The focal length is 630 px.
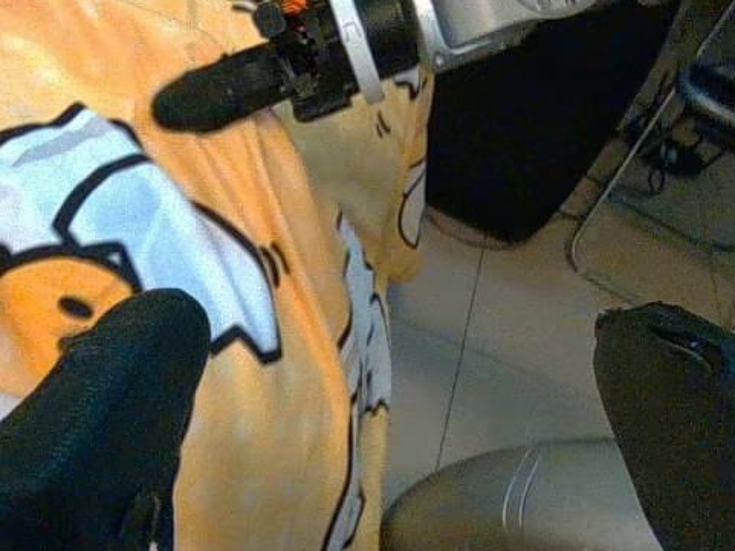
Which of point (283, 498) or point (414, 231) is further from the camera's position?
point (414, 231)

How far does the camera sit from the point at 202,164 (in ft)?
1.097

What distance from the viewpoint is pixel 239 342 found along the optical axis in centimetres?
27.9

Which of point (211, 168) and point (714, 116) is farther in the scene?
point (714, 116)

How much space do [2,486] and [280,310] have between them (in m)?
0.268

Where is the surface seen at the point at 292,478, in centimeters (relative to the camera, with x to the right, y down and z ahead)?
(-3.7, 10.0, 30.5)

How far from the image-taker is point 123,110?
0.331 m

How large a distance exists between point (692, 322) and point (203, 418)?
0.210m

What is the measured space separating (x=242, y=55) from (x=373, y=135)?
21.3 cm

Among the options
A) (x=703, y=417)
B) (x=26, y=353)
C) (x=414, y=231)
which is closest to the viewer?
(x=703, y=417)

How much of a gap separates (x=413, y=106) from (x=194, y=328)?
0.521m

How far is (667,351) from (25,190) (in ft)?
0.808

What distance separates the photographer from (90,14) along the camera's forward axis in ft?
1.077

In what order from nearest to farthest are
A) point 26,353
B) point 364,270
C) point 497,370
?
point 26,353 < point 364,270 < point 497,370

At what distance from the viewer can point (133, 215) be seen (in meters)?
0.269

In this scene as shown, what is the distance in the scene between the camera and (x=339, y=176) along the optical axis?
451mm

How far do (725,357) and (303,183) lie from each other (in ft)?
1.011

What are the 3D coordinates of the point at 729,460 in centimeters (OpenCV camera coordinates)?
(4.1, 2.1, 7.2)

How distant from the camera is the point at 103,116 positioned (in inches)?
12.53

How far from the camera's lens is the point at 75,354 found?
76mm

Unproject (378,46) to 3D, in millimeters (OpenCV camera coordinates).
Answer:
(5, -107, 290)

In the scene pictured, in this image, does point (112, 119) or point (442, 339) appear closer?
point (112, 119)

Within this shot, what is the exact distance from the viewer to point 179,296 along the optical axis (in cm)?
9.4
